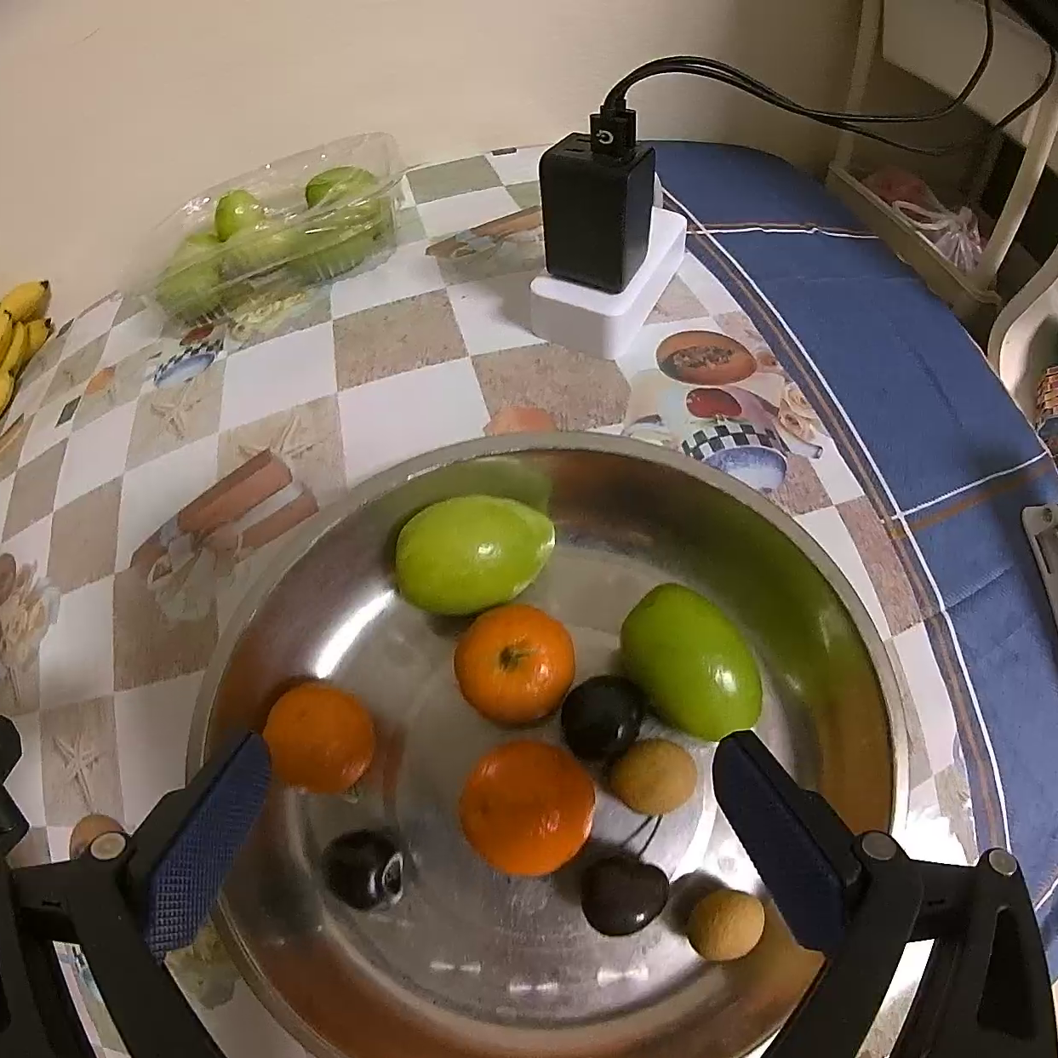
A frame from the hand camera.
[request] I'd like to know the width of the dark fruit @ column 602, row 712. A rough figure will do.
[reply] Around 25 mm, I'd say.
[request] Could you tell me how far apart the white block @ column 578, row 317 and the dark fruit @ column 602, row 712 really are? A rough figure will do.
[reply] I get 169 mm.
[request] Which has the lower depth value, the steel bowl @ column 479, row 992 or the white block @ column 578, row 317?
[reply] That would be the steel bowl.
